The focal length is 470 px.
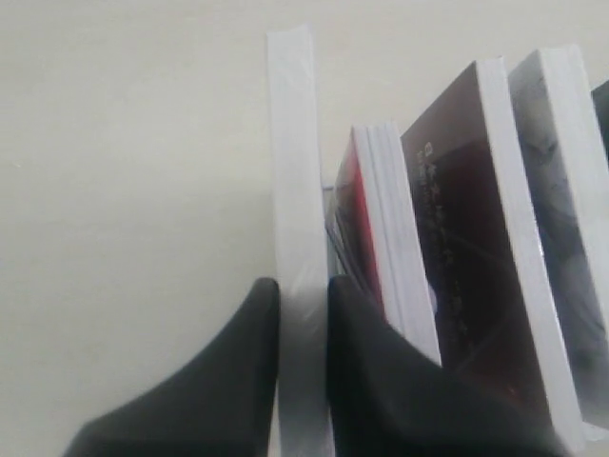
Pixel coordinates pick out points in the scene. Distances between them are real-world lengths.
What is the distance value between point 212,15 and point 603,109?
1.066 feet

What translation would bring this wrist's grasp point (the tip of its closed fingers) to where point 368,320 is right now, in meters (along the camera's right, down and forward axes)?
(0.011, -0.009, -0.026)

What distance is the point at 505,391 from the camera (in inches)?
7.51

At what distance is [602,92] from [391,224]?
0.118m

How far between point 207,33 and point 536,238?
13.22 inches

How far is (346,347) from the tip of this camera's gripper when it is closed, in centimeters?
3.1

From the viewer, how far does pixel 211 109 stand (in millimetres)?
399

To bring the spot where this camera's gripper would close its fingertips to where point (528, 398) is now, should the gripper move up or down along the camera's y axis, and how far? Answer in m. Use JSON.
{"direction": "down", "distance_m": 0.039}

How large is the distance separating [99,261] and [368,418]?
13.60 inches

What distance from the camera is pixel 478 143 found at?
0.192 m

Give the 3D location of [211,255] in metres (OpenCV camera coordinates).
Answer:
(-0.073, 0.039, 0.374)

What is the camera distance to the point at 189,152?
0.391 m

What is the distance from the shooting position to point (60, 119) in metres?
0.393

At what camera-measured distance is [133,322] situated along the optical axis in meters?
0.361

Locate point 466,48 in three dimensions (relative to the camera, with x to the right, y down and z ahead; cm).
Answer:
(14.6, -14.2, 42.2)

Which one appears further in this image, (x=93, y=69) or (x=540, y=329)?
(x=93, y=69)

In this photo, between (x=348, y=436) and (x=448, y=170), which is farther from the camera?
(x=448, y=170)

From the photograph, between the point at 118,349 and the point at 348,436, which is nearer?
the point at 348,436

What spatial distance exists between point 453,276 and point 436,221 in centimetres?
2.9

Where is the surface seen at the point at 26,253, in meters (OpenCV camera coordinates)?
(-0.215, 0.036, 0.369)

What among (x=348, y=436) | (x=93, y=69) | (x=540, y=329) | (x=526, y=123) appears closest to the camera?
(x=348, y=436)

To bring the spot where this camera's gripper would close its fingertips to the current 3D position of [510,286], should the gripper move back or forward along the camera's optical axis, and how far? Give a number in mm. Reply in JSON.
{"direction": "forward", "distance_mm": 60}

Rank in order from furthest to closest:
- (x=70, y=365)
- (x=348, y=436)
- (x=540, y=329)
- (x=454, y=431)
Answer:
1. (x=70, y=365)
2. (x=540, y=329)
3. (x=348, y=436)
4. (x=454, y=431)

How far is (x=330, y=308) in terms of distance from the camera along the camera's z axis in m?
0.108

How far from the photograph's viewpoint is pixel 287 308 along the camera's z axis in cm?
10.6

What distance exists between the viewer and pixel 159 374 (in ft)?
1.160

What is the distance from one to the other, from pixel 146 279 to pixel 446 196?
0.248 metres
